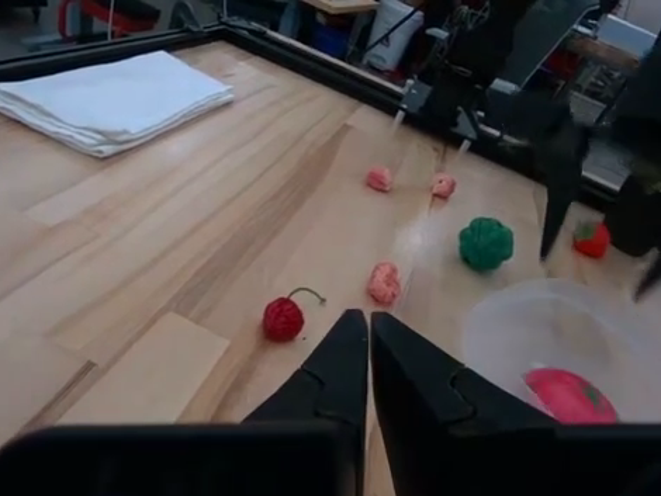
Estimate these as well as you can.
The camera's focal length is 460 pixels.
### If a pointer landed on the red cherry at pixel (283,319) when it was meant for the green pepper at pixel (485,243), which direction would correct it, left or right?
Right.

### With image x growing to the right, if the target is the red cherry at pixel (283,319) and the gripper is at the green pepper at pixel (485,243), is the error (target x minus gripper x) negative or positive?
Negative.

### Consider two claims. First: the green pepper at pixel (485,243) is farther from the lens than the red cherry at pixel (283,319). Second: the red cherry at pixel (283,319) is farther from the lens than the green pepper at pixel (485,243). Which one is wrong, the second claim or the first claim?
The second claim.

